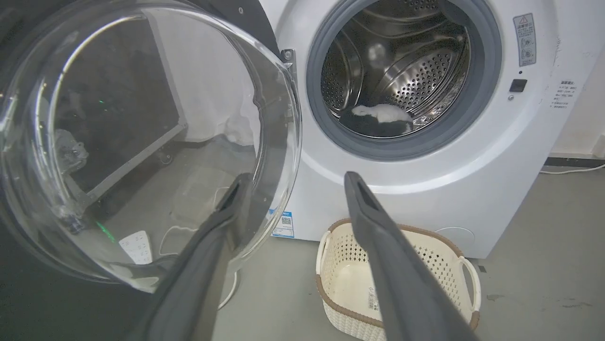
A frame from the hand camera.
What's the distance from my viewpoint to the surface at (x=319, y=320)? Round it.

54 cm

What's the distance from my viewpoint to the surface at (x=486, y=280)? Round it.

59 cm

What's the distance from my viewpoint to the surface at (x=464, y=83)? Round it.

43 cm

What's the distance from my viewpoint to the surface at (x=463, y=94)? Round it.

44 cm

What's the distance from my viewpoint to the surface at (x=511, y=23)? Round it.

34 cm

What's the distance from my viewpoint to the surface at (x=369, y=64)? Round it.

77 cm

